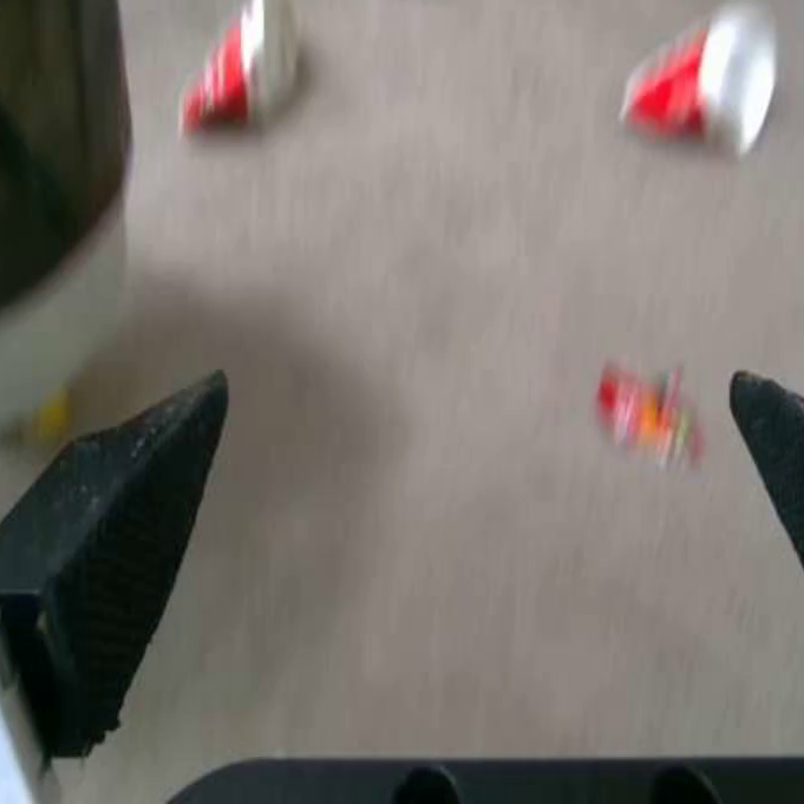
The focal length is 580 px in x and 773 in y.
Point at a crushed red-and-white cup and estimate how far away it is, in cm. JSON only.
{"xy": [706, 85], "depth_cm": 47.3}
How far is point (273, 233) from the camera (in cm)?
45.5
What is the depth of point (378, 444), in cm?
36.6
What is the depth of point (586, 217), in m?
0.444
